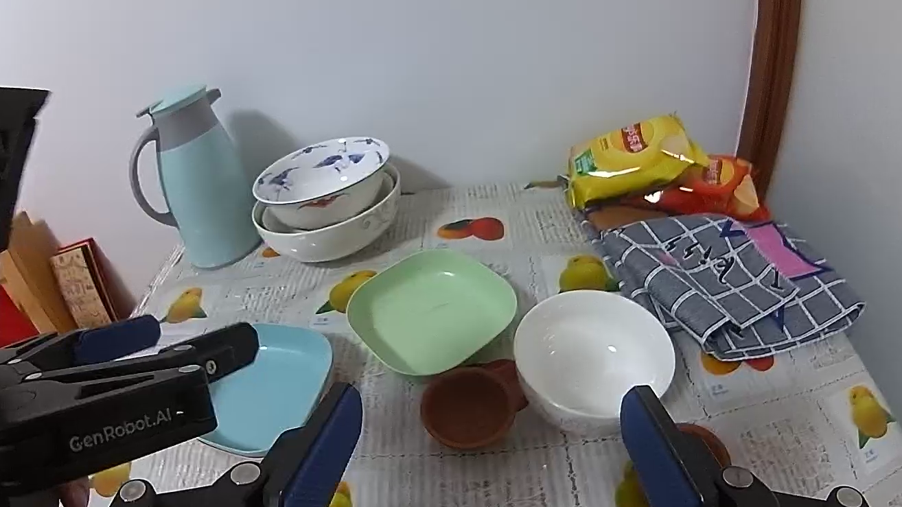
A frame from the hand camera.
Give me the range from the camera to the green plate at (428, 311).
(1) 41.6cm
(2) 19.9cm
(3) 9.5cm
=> 1
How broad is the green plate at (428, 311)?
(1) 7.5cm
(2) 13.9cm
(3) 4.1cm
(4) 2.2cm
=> 2
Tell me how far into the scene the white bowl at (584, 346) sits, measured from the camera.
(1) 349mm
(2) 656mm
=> 1
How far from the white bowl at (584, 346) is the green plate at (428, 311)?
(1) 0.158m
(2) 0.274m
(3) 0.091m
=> 1
